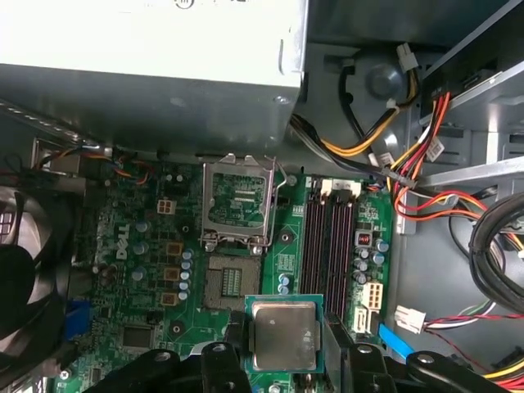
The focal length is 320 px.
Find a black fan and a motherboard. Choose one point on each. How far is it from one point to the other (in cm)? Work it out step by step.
Black fan: pixel (20, 286), depth ≈ 15.3 cm
Motherboard: pixel (169, 282), depth ≈ 24.1 cm
Difference across the image ≈ 5.1 cm
Depth difference = 24.1 − 15.3 = 8.8 cm
Straight-line distance = √(difference across the image² + depth difference²) = √(5.1² + 8.8²) = 10.2 cm
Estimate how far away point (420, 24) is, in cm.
22.5
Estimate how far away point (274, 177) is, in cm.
23.1
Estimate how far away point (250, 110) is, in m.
0.133
